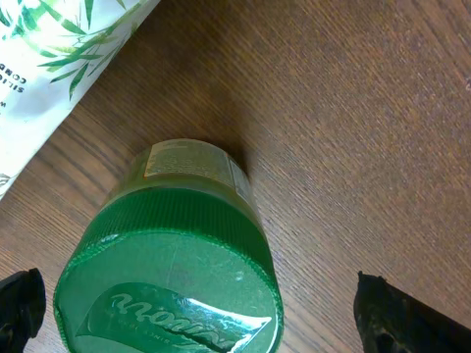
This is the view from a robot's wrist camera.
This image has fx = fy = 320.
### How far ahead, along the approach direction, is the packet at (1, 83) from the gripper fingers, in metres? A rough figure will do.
about 0.04 m

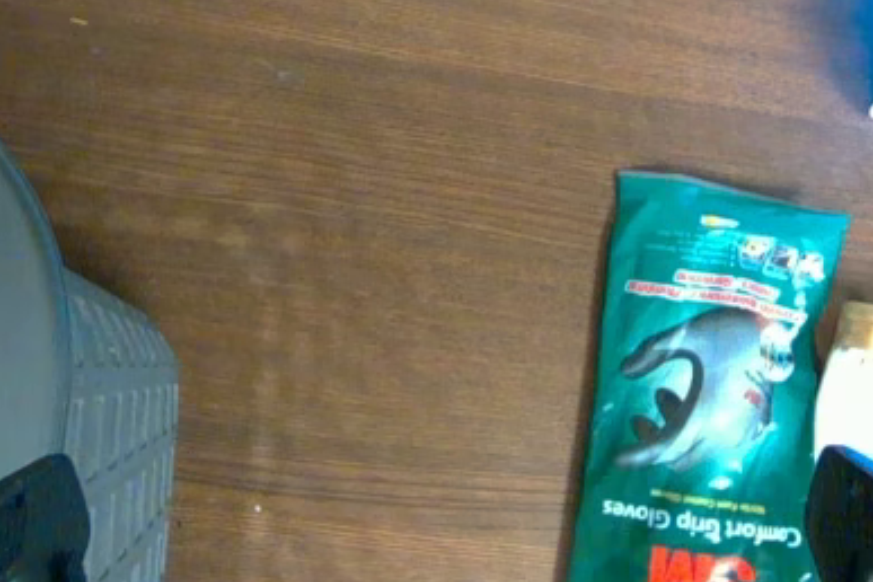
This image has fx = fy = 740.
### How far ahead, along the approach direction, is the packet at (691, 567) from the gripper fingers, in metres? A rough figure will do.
about 0.21 m

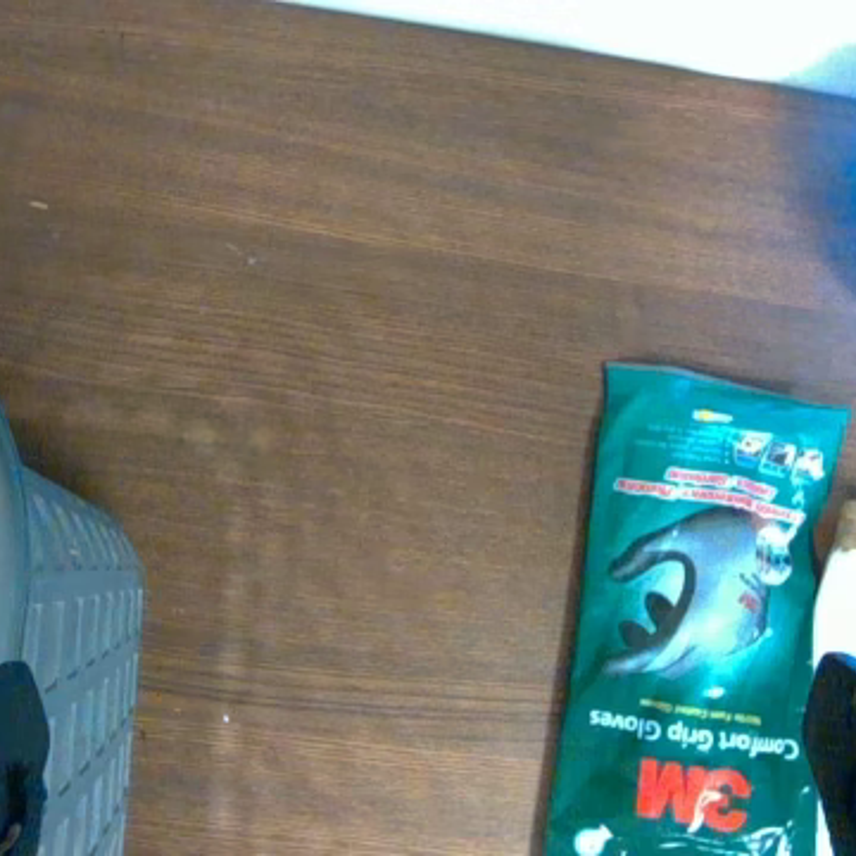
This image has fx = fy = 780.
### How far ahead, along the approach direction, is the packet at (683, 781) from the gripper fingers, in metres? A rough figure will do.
about 0.21 m

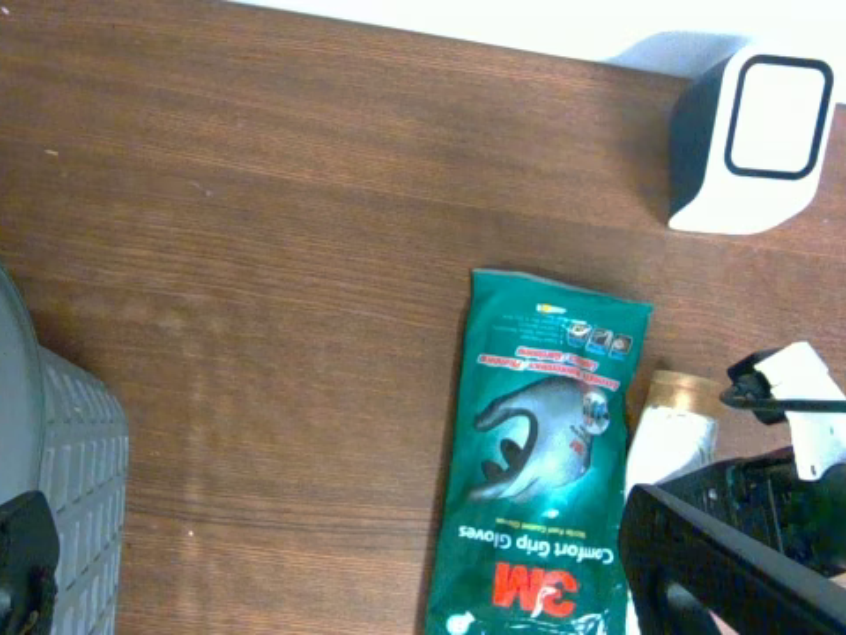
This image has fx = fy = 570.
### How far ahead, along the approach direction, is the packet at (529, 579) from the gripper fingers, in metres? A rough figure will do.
about 0.21 m

